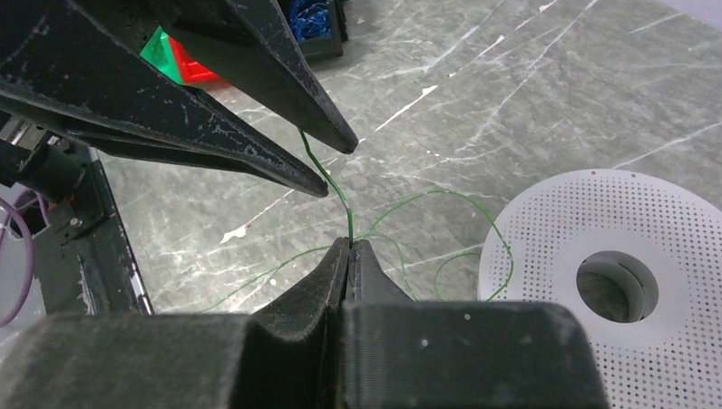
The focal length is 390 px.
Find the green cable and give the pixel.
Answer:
[350,222]

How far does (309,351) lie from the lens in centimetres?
4.9

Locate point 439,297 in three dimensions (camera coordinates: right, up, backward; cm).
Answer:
(7.6, -9.0, -38.1)

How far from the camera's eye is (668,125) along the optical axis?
1.306 ft

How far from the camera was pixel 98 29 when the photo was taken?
0.07 metres

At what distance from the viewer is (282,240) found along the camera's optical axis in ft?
1.48

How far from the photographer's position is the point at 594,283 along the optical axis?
350 mm

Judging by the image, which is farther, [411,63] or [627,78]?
[411,63]

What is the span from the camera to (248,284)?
0.44 meters

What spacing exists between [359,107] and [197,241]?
26.2cm

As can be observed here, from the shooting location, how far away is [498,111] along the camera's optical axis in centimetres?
45.6

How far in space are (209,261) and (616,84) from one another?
509mm

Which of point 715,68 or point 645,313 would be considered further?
point 715,68

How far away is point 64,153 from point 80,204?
10.4 centimetres

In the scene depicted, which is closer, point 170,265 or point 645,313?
point 645,313

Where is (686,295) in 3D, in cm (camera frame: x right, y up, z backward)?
(23.2, -6.5, -27.4)

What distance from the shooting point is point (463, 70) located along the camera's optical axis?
49.5 centimetres

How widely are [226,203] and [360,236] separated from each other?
0.615 ft
